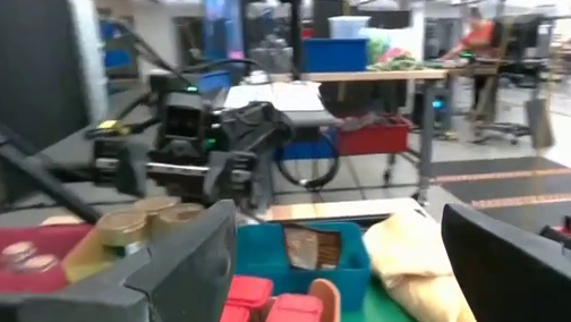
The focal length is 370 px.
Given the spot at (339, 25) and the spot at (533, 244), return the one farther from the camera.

the spot at (339, 25)

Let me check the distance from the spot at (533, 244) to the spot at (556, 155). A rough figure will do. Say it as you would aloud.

four hundred sixty-three centimetres

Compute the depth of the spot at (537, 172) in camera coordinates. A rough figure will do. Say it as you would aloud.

three hundred twenty-seven centimetres

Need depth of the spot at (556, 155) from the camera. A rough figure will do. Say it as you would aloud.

three hundred seventy-one centimetres

